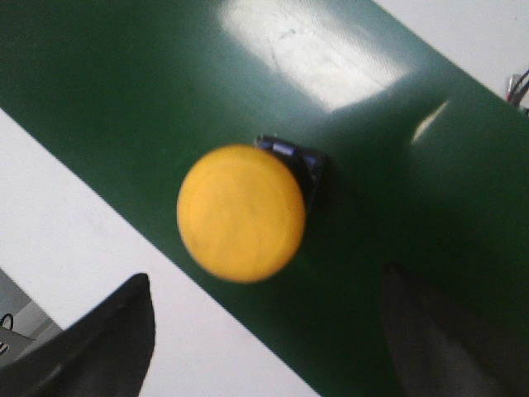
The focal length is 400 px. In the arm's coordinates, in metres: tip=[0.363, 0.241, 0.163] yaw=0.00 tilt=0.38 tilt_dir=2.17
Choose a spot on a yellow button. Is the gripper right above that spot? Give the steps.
Yellow button: at (241, 210)
Where the gripper would land: (298, 255)
Gap right in the picture ≈ -0.004 m
Gap up in the picture ≈ 0.027 m
Picture right, in the arm's axes = (cos(yaw), sin(yaw)) = (cos(0.00), sin(0.00)) = (1.000, 0.000)
Picture up, in the arm's axes = (-sin(yaw), cos(yaw)) = (0.000, 1.000)
Move = gap right × picture right + gap up × picture up = -0.004 × (1.000, 0.000) + 0.027 × (0.000, 1.000) = (-0.004, 0.027) m
Goal = tip + move = (0.363, 0.241) + (-0.004, 0.027) = (0.359, 0.268) m
Length of the move = √((-0.004)² + 0.027²) = 0.027 m
Lined up (within 0.02 m)? 0.027 ≥ 0.02, so no
